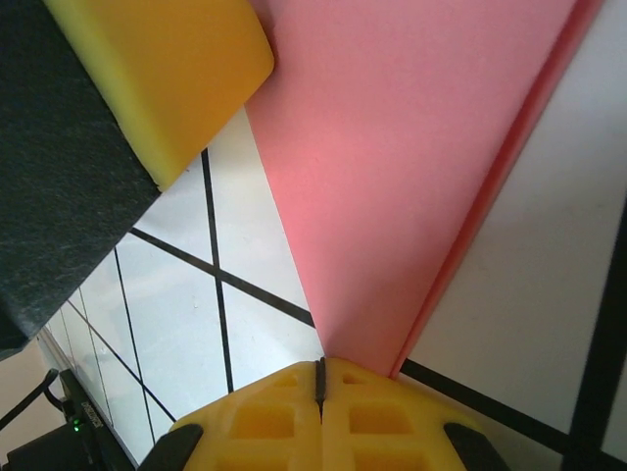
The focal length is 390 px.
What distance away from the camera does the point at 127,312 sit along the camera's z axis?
20.9cm

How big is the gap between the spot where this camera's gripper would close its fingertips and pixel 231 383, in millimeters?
57

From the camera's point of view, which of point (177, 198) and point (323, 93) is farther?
point (177, 198)

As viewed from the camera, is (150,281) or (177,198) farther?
(150,281)

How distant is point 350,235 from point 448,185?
2.4 centimetres

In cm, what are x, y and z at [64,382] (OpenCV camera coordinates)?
(-26.5, 15.1, 40.7)

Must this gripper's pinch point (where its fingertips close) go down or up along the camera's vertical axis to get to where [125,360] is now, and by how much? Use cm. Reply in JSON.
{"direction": "down", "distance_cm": 4.0}

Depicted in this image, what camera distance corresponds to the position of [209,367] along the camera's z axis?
0.486ft

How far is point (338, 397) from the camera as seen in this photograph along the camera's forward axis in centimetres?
7.2

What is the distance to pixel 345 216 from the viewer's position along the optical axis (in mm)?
79

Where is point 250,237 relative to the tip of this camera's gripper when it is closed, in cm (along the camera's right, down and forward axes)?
(-1.9, -3.5, 1.3)

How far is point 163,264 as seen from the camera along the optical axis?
0.511 ft

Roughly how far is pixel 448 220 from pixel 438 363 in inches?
1.09

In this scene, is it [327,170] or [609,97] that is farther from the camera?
[327,170]

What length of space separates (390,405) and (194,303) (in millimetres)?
94

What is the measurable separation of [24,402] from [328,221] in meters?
0.423

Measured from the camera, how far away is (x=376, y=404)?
7.0 cm

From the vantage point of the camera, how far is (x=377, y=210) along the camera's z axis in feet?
0.240

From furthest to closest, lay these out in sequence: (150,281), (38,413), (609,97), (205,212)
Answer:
(38,413) > (150,281) > (205,212) > (609,97)

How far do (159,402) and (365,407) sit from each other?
0.178m

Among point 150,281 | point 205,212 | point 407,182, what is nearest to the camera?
point 407,182

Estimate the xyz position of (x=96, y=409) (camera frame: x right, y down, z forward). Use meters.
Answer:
(-0.205, 0.161, 0.363)

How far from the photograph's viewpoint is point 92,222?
0.200ft

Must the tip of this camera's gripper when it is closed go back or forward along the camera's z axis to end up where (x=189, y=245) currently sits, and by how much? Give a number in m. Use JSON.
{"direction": "forward", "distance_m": 0.041}

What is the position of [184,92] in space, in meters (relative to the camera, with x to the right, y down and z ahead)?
(-0.021, -0.024, 0.062)

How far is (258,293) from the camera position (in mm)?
110
